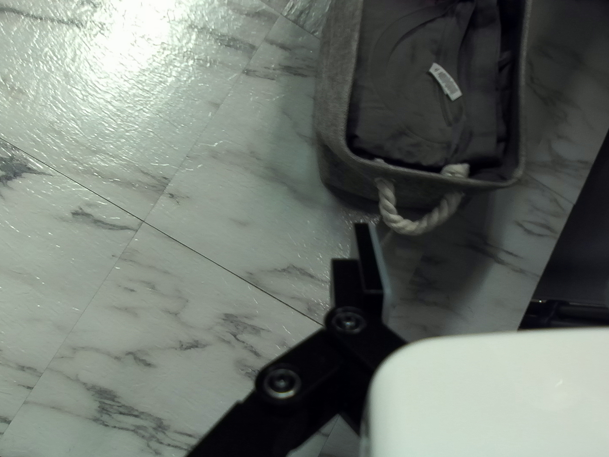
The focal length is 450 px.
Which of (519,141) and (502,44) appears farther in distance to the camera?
(502,44)

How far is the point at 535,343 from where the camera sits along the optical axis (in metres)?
0.077

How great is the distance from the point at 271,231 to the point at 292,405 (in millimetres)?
438

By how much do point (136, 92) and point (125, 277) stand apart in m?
0.212

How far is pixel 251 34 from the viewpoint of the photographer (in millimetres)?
550

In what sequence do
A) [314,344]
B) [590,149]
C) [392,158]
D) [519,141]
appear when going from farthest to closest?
[590,149] > [392,158] > [519,141] > [314,344]

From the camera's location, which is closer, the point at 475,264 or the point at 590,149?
the point at 475,264

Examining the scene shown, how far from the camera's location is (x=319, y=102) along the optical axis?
49.4 centimetres

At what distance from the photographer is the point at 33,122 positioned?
0.496 m

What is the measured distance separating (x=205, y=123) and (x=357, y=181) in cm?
19.2

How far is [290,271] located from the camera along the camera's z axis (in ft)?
1.723

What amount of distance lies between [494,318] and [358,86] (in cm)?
33.4

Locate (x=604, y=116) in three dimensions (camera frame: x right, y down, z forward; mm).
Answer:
(423, -158, 625)

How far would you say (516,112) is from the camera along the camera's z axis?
49.3 cm

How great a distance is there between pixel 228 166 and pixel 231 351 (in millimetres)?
213

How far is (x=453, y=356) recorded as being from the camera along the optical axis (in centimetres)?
7.6

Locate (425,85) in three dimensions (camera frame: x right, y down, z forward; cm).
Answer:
(14.6, -17.1, 53.4)

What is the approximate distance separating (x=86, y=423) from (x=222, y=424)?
469 millimetres

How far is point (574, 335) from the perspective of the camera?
0.258 feet

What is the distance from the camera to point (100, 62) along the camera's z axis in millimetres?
515

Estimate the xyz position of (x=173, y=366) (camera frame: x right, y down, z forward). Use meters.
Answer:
(-0.145, 0.152, 0.492)

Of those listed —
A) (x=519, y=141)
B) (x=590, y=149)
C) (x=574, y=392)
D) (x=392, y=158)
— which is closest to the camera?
(x=574, y=392)

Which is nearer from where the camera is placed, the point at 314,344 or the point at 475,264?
the point at 314,344
